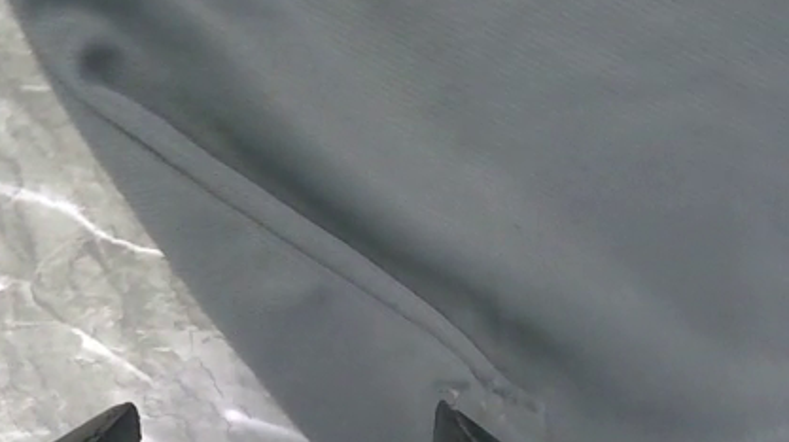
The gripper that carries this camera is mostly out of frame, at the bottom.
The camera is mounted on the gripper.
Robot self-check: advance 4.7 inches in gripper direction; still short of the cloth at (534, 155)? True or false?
false
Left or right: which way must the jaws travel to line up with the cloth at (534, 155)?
I'd say right.
